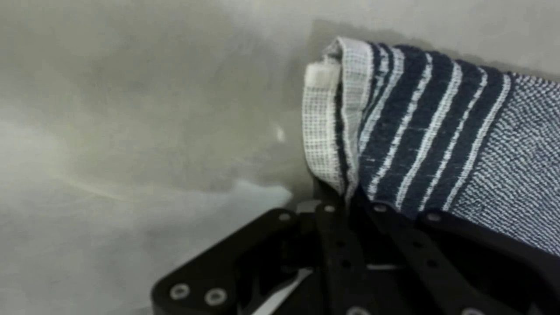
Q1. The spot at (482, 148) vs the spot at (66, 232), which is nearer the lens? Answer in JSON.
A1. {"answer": "spot at (66, 232)"}

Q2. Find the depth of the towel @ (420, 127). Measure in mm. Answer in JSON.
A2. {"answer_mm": 163}

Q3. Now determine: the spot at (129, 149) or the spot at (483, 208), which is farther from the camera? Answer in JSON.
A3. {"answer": "spot at (483, 208)"}

